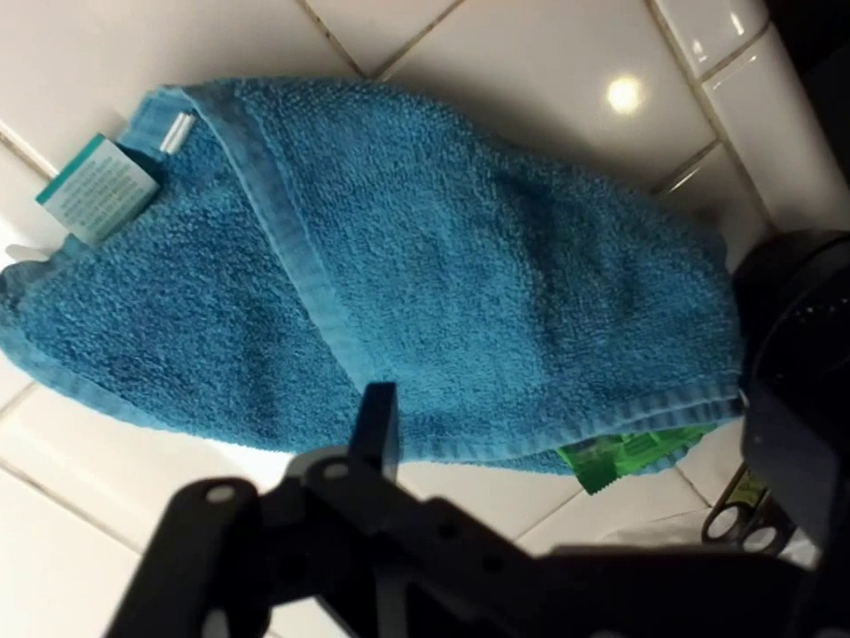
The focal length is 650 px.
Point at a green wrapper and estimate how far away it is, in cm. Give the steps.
Location: (632, 454)
Endpoints: (573, 472), (704, 435)
Span in pixels = √((704 - 573)² + (472 - 435)²) = 136 px
True span ≈ 5.9 cm
Distance = focal length · true span / span in pixels = 650 · 5.9 / 136 = 28.2 cm
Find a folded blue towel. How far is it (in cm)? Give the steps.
Location: (429, 267)
Endpoints: (107, 237), (739, 321)
Span in pixels = √((739 - 107)² + (321 - 237)²) = 638 px
True span ≈ 23.1 cm
Distance = focal length · true span / span in pixels = 650 · 23.1 / 638 = 23.5 cm
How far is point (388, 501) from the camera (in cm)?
10.4
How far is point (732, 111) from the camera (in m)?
0.272
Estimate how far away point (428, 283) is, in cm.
23.8
